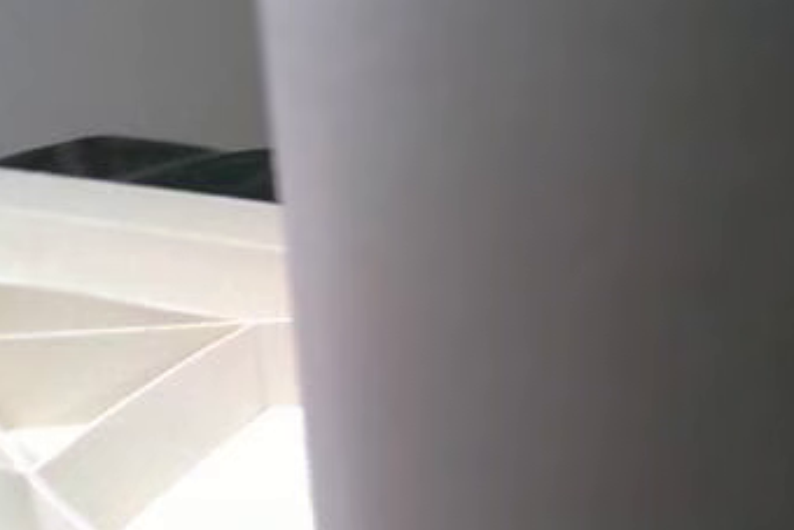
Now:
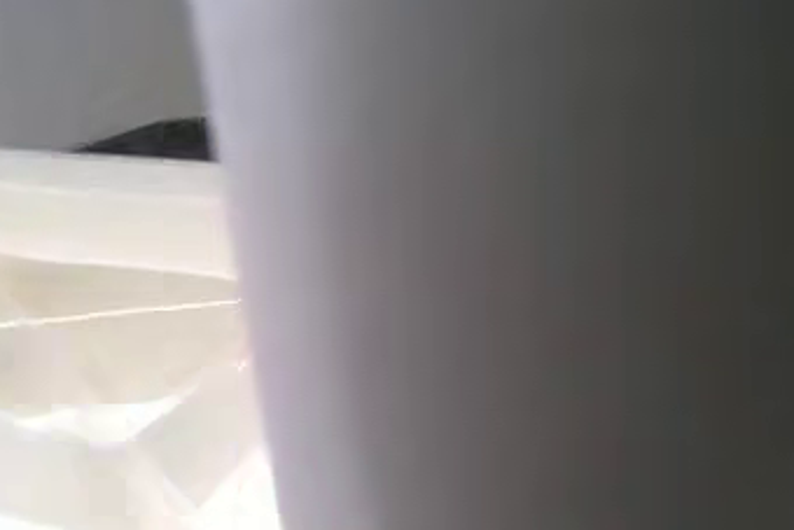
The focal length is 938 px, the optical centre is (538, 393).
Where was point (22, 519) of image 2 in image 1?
out of view
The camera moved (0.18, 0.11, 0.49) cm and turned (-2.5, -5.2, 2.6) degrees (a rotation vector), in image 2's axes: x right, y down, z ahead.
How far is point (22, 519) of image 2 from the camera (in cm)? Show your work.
Same point in image 1: out of view, so can't triangulate
Estimated depth ~ 21.3 cm
